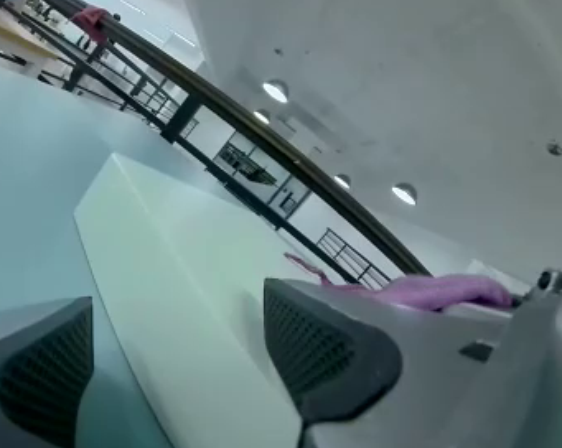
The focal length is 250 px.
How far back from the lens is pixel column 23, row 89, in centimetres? The estimated depth of pixel column 23, row 89 from the camera is 17.9 cm.
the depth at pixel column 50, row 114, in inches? From where the picture was taken, pixel column 50, row 114 is about 8.1 in away.
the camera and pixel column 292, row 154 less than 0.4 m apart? Nope
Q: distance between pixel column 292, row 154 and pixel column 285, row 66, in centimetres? From pixel column 292, row 154 to pixel column 285, row 66 it is 482.6 cm.
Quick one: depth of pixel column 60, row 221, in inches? In camera coordinates, pixel column 60, row 221 has a depth of 5.0 in.
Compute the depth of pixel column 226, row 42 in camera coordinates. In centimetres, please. Along the camera's viewing axis, pixel column 226, row 42 is 409.2 cm out.
